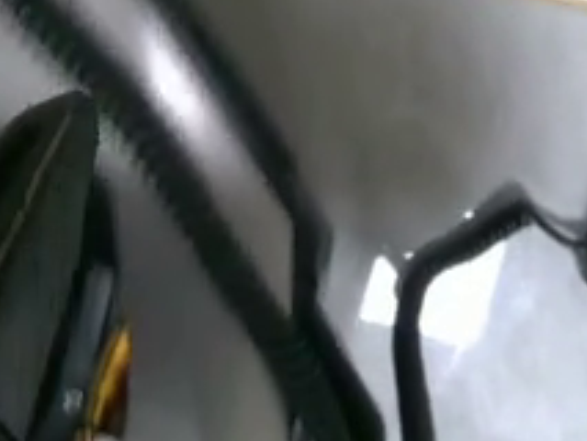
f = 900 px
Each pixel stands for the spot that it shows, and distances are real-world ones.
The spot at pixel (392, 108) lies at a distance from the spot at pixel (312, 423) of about 30.0 centimeters.
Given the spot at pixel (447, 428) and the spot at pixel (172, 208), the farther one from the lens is the spot at pixel (447, 428).
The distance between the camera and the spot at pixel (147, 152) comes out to 42.3 centimeters.
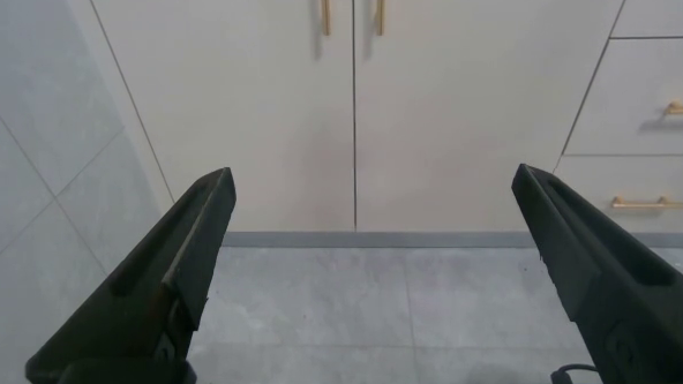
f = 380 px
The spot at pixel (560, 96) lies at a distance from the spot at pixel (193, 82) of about 67.6 centimeters.
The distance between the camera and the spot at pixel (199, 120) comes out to 74.6 centimeters.
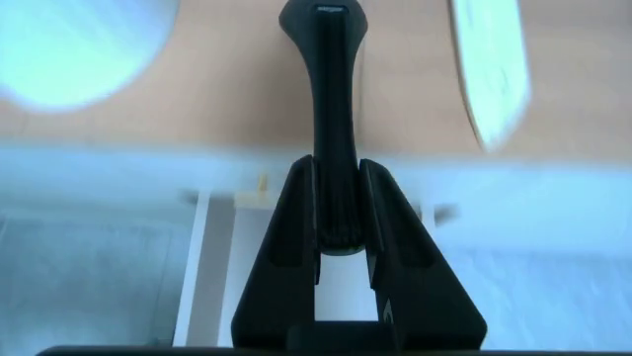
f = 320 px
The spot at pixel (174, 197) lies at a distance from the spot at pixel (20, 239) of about 101.5 centimeters.
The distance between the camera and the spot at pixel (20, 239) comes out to 109.9 centimeters.
